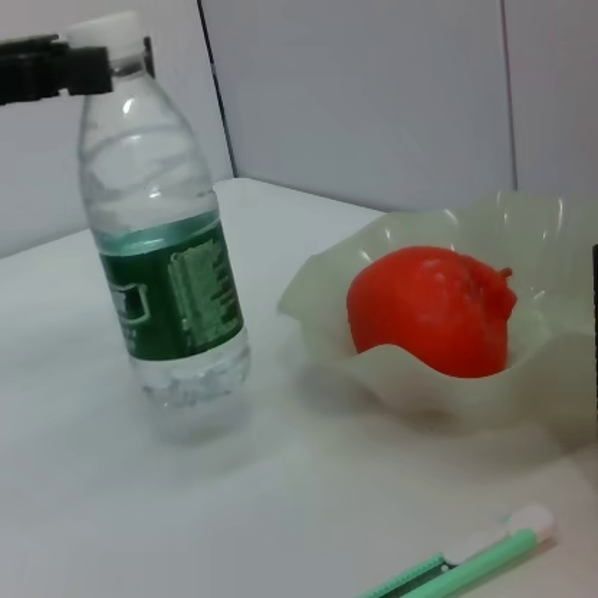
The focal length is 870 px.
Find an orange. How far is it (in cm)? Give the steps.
Position in the image: (434, 308)
Endpoints: (350, 287), (507, 328)
Span in the image = √((507 − 350)² + (328 − 287)²) = 162 px
Physical span ≈ 8.3 cm
Distance from the camera = focal length × physical span ÷ span in the image = 870 × 8.3 ÷ 162 = 44.6 cm
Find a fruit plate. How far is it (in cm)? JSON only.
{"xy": [535, 232], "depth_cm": 52.3}
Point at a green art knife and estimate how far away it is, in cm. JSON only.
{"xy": [406, 595], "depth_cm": 32.2}
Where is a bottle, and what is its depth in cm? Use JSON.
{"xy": [168, 275], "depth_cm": 40.9}
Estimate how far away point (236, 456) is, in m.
0.446
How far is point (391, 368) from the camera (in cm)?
39.6
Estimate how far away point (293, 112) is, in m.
0.805
